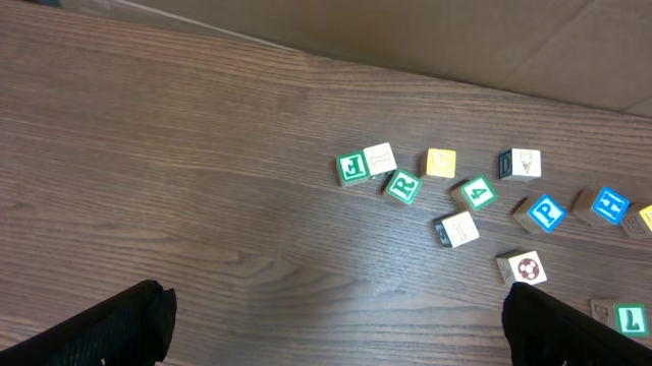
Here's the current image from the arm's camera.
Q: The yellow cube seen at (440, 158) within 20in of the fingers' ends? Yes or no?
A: Yes
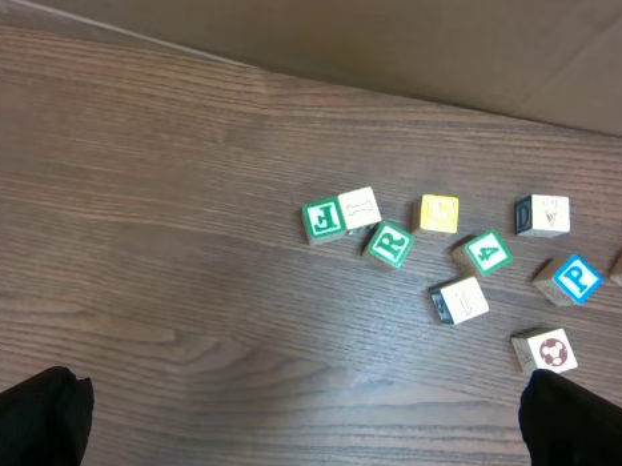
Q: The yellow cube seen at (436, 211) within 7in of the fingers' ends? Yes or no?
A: No
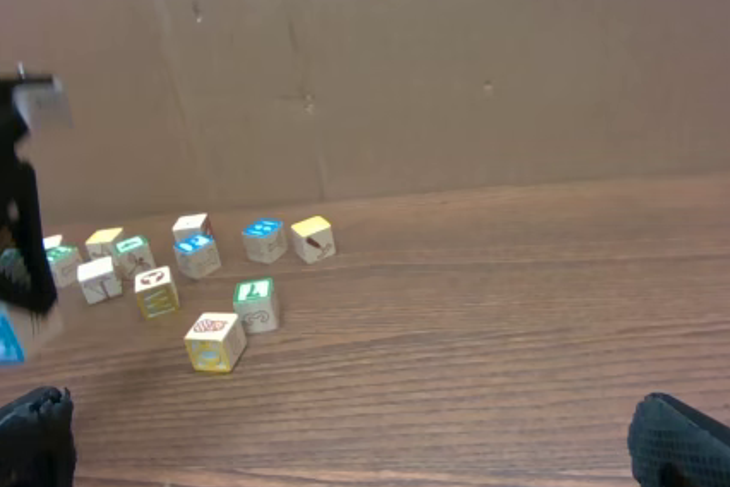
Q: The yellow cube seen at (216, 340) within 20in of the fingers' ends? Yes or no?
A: Yes
